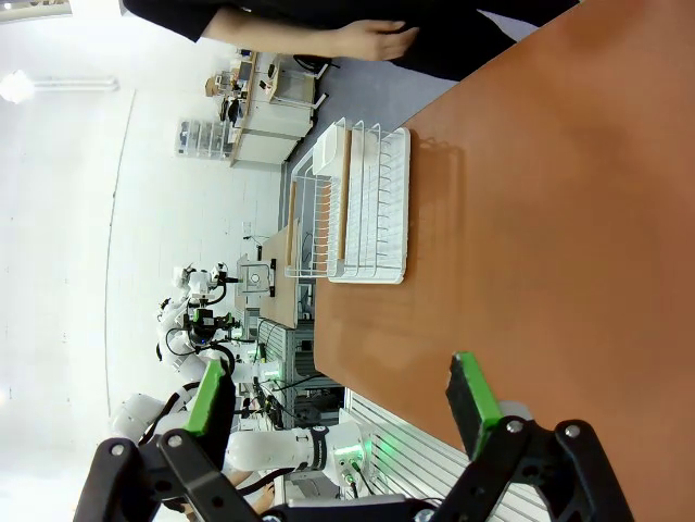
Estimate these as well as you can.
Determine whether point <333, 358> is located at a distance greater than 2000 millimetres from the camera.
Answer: no
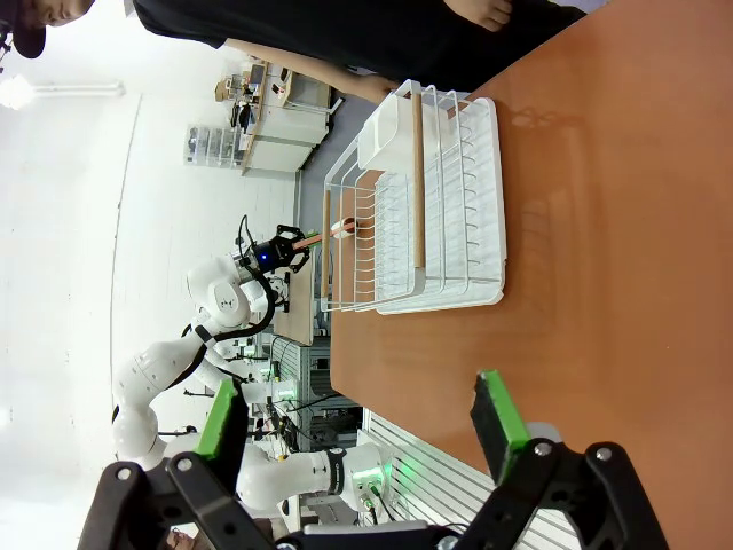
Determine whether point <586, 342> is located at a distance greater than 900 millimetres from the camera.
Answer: no
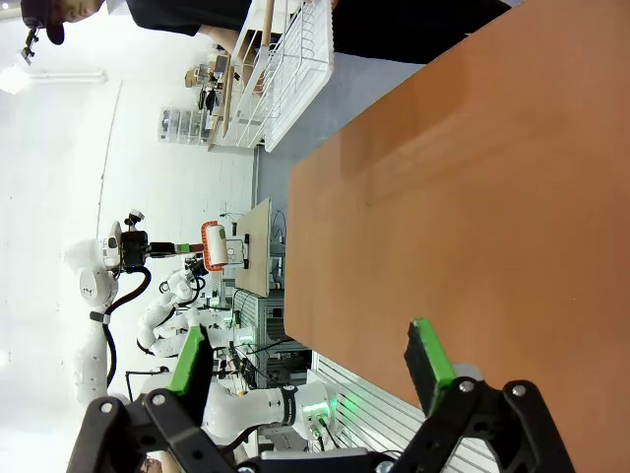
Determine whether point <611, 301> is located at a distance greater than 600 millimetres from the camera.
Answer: no
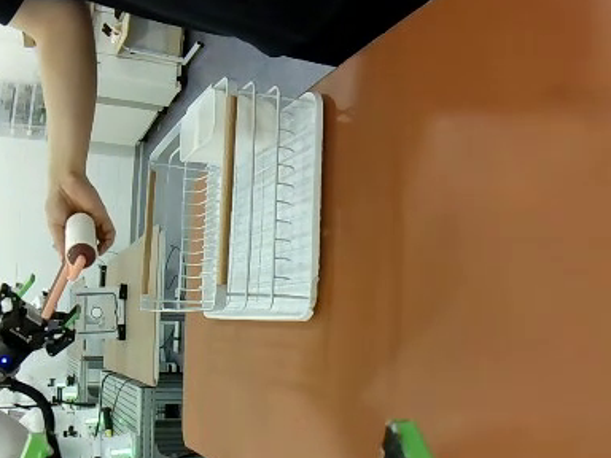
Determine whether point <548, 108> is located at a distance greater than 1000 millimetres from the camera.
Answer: no
